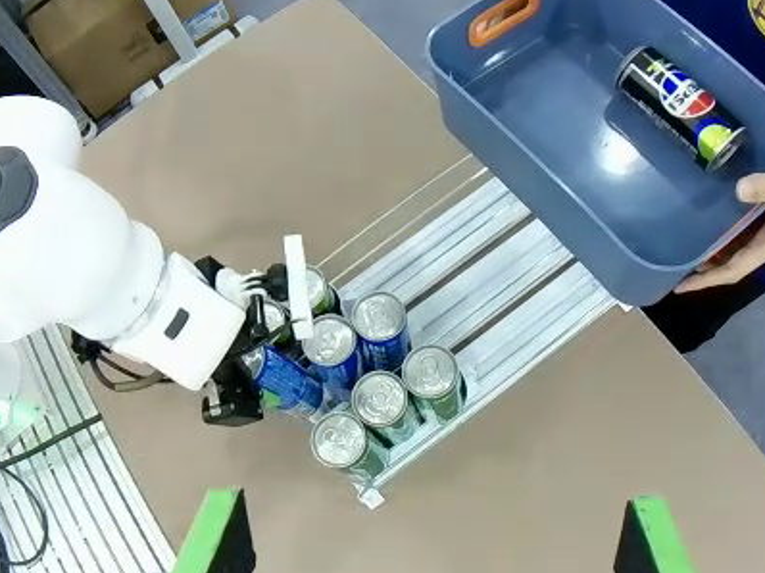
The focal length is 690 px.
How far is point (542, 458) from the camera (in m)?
0.730
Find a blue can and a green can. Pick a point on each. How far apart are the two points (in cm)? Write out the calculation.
Blue can: at (333, 356), depth ≈ 64.2 cm
Green can: at (435, 381), depth ≈ 62.8 cm
Gap in the image plane ≈ 9.7 cm
Depth gap = 64.2 - 62.8 = 1.4 cm
Total distance = sqrt(gap in the image plane^2 + depth gap^2) = sqrt(9.7^2 + 1.4^2) = 9.8 cm
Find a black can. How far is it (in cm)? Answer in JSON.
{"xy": [658, 87], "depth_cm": 54.5}
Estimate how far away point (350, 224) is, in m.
0.851
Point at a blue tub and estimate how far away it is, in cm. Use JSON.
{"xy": [525, 60], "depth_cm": 62.1}
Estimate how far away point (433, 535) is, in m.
0.716
